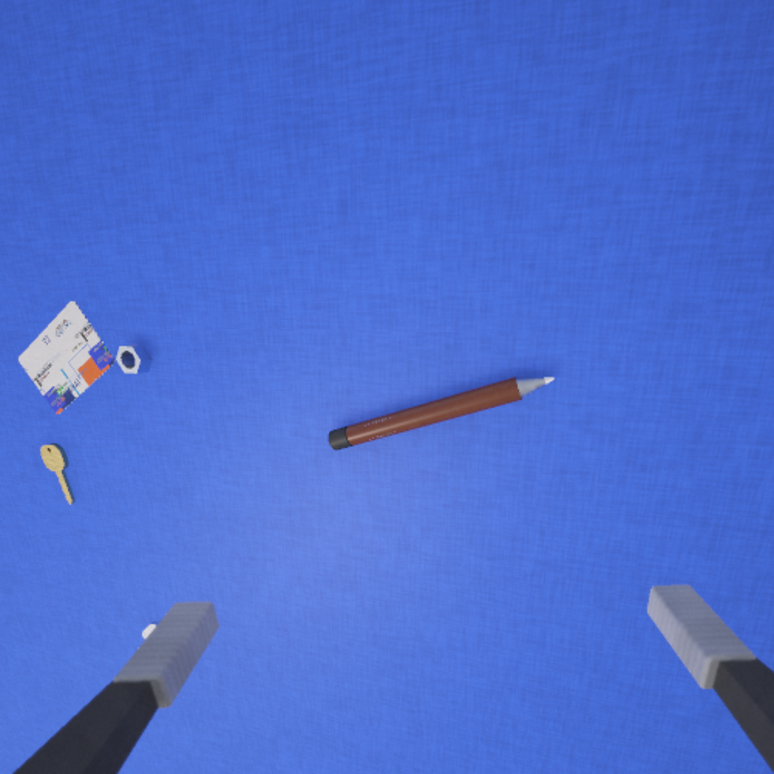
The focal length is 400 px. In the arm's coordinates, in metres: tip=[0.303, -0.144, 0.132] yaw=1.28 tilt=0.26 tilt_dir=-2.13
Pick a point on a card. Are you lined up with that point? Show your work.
Card: pixel (67, 357)
Spot straight below the gripper: (494, 425)
Error right in the picture ≈ -0.334 m
Error up in the picture ≈ 0.048 m
Picture right, in the arm's axes = (cos(yaw), sin(yaw)) = (cos(1.28), sin(1.28)) = (0.287, 0.958)
Picture up, in the arm's axes = (-sin(yaw), cos(yaw)) = (-0.958, 0.287)
Move = error right × picture right + error up × picture up = -0.334 × (0.287, 0.958) + 0.048 × (-0.958, 0.287) = (-0.142, -0.306) m
Goal = tip + move = (0.303, -0.144) + (-0.142, -0.306) = (0.161, -0.450) m
Length of the move = √((-0.142)² + (-0.306)²) = 0.337 m
Lined up (within 0.02 m)? 0.337 ≥ 0.02, so no
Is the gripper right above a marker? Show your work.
Marker: pixel (436, 411)
Spot straight below the gripper: (494, 425)
Error right in the picture ≈ -0.034 m
Error up in the picture ≈ 0.012 m
Picture right, in the arm's axes = (cos(yaw), sin(yaw)) = (cos(1.28), sin(1.28)) = (0.287, 0.958)
Picture up, in the arm's axes = (-sin(yaw), cos(yaw)) = (-0.958, 0.287)
Move = error right × picture right + error up × picture up = -0.034 × (0.287, 0.958) + 0.012 × (-0.958, 0.287) = (-0.021, -0.029) m
Goal = tip + move = (0.303, -0.144) + (-0.021, -0.029) = (0.282, -0.173) m
Length of the move = √((-0.021)² + (-0.029)²) = 0.036 m
Lined up (within 0.02 m)? 0.036 ≥ 0.02, so no
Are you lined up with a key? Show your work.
Key: pixel (59, 465)
Spot straight below the gripper: (494, 425)
Error right in the picture ≈ -0.371 m
Error up in the picture ≈ -0.042 m
Picture right, in the arm's axes = (cos(yaw), sin(yaw)) = (cos(1.28), sin(1.28)) = (0.287, 0.958)
Picture up, in the arm's axes = (-sin(yaw), cos(yaw)) = (-0.958, 0.287)
Move = error right × picture right + error up × picture up = -0.371 × (0.287, 0.958) + (-0.042) × (-0.958, 0.287) = (-0.066, -0.367) m
Goal = tip + move = (0.303, -0.144) + (-0.066, -0.367) = (0.237, -0.511) m
Length of the move = √((-0.066)² + (-0.367)²) = 0.373 m
Lined up (within 0.02 m)? 0.373 ≥ 0.02, so no
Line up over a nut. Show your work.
Nut: pixel (130, 359)
Spot straight below the gripper: (494, 425)
Error right in the picture ≈ -0.269 m
Error up in the picture ≈ 0.046 m
Picture right, in the arm's axes = (cos(yaw), sin(yaw)) = (cos(1.28), sin(1.28)) = (0.287, 0.958)
Picture up, in the arm's axes = (-sin(yaw), cos(yaw)) = (-0.958, 0.287)
Move = error right × picture right + error up × picture up = -0.269 × (0.287, 0.958) + 0.046 × (-0.958, 0.287) = (-0.121, -0.244) m
Goal = tip + move = (0.303, -0.144) + (-0.121, -0.244) = (0.182, -0.388) m
Length of the move = √((-0.121)² + (-0.244)²) = 0.272 m
Already lined up (within 0.02 m)? 0.272 ≥ 0.02, so no
